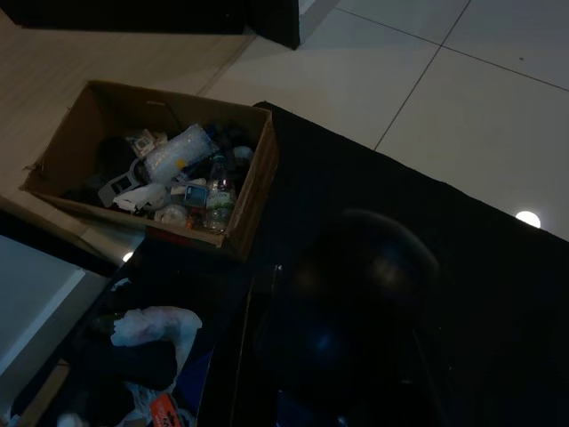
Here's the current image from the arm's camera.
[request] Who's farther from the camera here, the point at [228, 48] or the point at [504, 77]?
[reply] point at [228, 48]
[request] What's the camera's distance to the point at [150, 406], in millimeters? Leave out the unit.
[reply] 606
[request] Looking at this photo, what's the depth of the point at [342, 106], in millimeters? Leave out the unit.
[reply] 814
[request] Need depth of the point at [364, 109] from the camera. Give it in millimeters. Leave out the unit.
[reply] 804
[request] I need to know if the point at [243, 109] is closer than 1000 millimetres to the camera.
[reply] yes
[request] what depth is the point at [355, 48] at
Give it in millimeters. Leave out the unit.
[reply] 878
